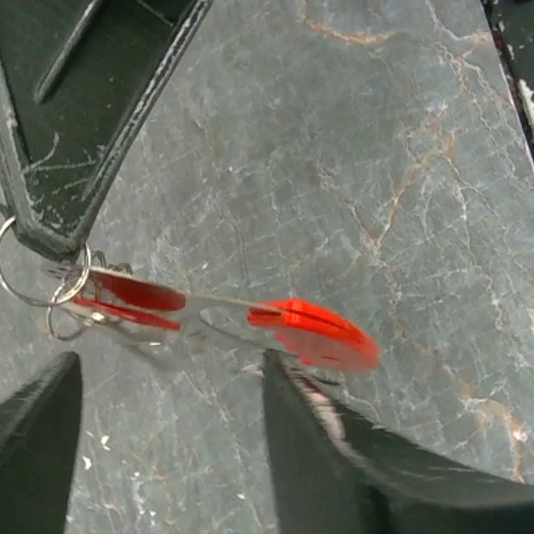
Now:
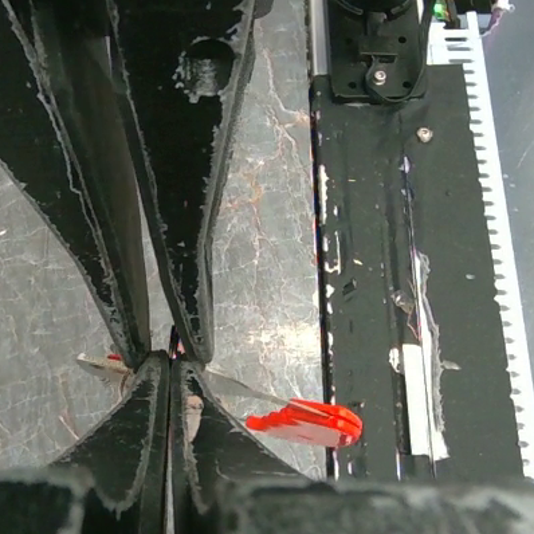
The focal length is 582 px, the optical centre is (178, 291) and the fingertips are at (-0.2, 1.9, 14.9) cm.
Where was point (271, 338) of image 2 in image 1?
[505, 298]
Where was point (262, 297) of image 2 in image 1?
[481, 253]
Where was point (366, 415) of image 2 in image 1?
out of view
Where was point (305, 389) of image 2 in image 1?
out of view
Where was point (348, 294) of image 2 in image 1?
out of view
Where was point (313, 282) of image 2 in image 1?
out of view
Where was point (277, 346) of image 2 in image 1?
[515, 306]
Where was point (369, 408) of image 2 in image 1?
out of view
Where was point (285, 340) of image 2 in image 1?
[523, 295]
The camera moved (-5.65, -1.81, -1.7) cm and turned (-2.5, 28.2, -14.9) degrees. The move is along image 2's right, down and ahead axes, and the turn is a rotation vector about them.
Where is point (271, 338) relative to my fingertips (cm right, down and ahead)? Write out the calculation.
Match in image 1: (505, 298)
Lens distortion: small
Without the rotation = (505, 298) rotated by (2.5, -28.2, 14.9) degrees = (184, 312)
Parallax in x = 184 − 271 = -87 px
Pixels from centre = 184 − 178 = 6 px
Depth = (focal length × move right − pixels from centre × move ahead) ÷ parallax = (582 × (-5.65) − 6 × (-1.7)) ÷ (-87) = (-3288.3 − (-10.2)) ÷ (-87) = -3278.1 ÷ (-87) = 37.7 cm
Right of the camera = (x − centre x) × depth ÷ focal length = (271 − 178) × 37.7 ÷ 582 = 6.0 cm
Down from the camera = (y − centre y) × depth ÷ focal length = (338 − 291) × 37.7 ÷ 582 = 3.0 cm
Offset = (right, down, depth) − fingertips = (6.0, 3.0, 37.7) − (-0.2, 1.9, 14.9) = (6.2, 1.1, 22.8) cm
Is that point where the fingertips would close? no
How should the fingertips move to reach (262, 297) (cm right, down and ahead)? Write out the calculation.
Match in image 1: (481, 253)
Lens distortion: small
Without the rotation = (481, 253) rotated by (2.5, -28.2, 14.9) degrees = (177, 268)
Parallax in x = 177 − 262 = -85 px
Pixels from centre = 177 − 178 = -1 px
Depth = (focal length × move right − pixels from centre × move ahead) ÷ parallax = (582 × (-5.65) − (-1) × (-1.7)) ÷ (-85) = (-3288.3 − 1.7) ÷ (-85) = -3290 ÷ (-85) = 38.7 cm
Right of the camera = (x − centre x) × depth ÷ focal length = (262 − 178) × 38.7 ÷ 582 = 5.6 cm
Down from the camera = (y − centre y) × depth ÷ focal length = (297 − 291) × 38.7 ÷ 582 = 0.4 cm
Offset = (right, down, depth) − fingertips = (5.6, 0.4, 38.7) − (-0.2, 1.9, 14.9) = (5.8, -1.5, 23.8) cm
Is that point where the fingertips would close? no
